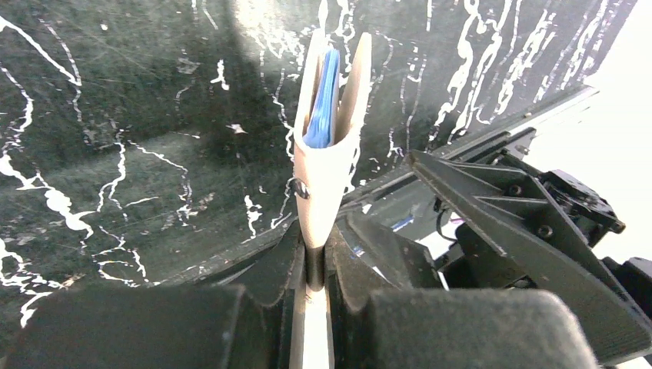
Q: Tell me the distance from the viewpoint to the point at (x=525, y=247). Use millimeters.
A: 153 millimeters
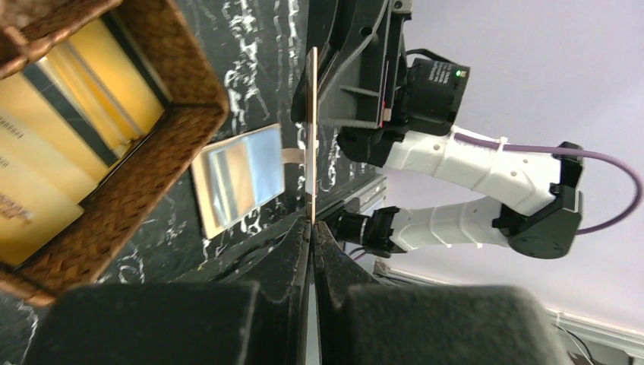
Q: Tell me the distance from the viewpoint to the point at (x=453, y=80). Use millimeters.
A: 292 millimeters
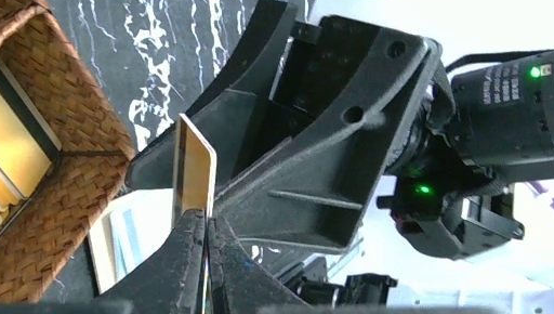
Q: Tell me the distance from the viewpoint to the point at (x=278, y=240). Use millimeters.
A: 201 millimeters
